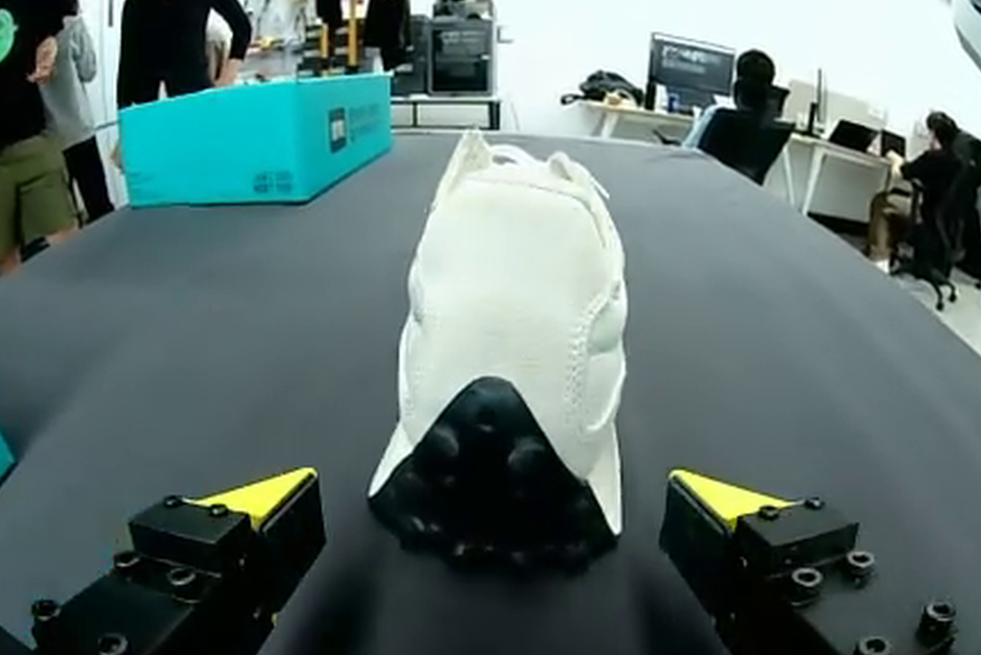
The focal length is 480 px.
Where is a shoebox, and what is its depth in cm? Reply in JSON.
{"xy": [284, 138], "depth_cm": 47.5}
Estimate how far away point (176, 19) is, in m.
1.132
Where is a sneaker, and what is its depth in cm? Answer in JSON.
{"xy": [512, 359], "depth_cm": 11.4}
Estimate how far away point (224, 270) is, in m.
0.346
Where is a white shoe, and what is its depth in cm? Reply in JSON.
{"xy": [516, 279], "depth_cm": 11.3}
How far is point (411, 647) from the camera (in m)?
0.115
